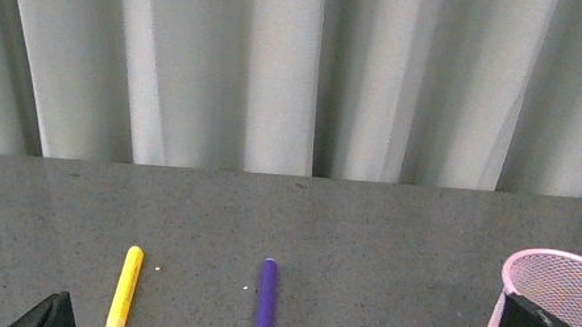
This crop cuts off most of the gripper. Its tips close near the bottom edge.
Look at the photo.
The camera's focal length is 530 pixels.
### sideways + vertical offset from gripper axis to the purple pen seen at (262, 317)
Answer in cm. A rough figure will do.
Right: 2 centimetres / down: 24 centimetres

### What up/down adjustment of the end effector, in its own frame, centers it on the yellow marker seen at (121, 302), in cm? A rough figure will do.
Down: 23 centimetres

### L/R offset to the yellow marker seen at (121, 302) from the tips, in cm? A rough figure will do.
Left: 10 centimetres

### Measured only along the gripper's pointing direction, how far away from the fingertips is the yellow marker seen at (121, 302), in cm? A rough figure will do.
27 centimetres

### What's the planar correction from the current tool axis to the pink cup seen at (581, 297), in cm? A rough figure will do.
Right: 25 centimetres / down: 18 centimetres

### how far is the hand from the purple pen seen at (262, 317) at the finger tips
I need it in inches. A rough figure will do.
14 inches

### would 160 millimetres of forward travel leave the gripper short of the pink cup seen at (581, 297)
Yes

